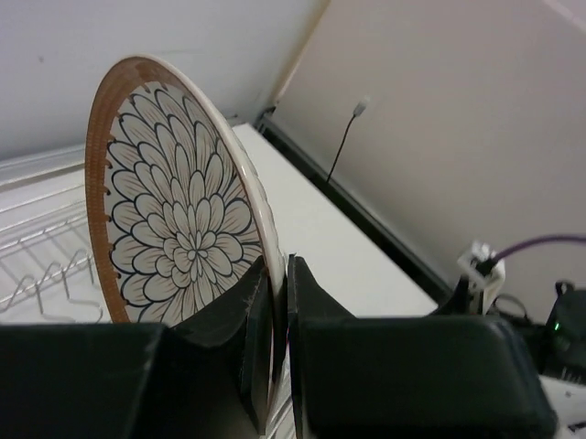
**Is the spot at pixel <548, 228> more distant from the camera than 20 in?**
yes

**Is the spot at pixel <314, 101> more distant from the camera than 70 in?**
no

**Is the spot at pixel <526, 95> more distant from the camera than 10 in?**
yes

